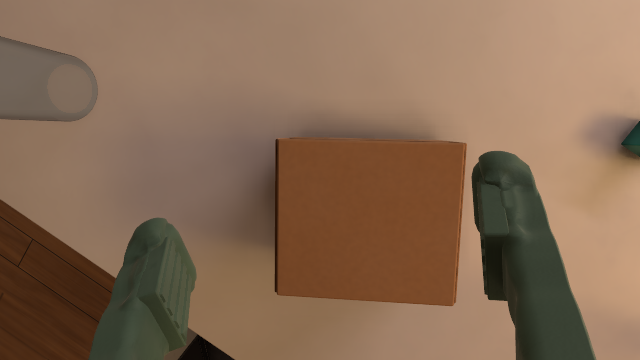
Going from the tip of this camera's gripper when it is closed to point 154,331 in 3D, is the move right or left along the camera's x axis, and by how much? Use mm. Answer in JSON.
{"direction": "left", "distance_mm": 46}

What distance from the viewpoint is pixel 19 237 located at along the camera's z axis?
141.9cm

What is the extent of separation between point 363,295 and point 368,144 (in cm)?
12.2

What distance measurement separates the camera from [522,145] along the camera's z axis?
393mm

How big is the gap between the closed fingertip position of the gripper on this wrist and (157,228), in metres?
0.056

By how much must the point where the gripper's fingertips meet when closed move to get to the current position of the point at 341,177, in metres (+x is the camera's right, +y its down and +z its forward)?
(0.016, -0.016, 0.164)

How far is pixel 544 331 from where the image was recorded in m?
0.066

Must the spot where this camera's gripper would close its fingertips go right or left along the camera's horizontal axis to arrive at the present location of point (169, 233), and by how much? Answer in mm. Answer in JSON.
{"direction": "left", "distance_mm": 52}

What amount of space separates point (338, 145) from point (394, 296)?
0.424ft

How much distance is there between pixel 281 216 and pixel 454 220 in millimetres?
136

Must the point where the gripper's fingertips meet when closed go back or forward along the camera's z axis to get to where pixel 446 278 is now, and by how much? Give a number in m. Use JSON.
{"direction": "forward", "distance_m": 0.166}

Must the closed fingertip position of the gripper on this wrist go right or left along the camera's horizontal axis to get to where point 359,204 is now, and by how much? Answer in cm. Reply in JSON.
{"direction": "right", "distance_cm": 3.0}

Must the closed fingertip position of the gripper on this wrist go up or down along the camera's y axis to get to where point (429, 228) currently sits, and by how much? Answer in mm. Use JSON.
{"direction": "down", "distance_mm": 24}

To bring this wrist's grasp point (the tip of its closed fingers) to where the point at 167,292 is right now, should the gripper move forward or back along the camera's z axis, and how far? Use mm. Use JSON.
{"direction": "back", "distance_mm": 27}

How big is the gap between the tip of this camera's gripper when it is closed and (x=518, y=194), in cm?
6.2

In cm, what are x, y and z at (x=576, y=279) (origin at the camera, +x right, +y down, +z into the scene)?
(27.2, 10.6, 40.4)

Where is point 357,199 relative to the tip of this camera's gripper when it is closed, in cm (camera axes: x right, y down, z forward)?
(2.8, 0.1, 16.5)

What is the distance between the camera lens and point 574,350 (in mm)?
62

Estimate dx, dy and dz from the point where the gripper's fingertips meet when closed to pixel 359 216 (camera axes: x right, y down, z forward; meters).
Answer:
(0.030, 0.015, 0.166)

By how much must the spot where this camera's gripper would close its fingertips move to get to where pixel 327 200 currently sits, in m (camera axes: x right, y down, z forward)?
(0.005, 0.002, 0.167)
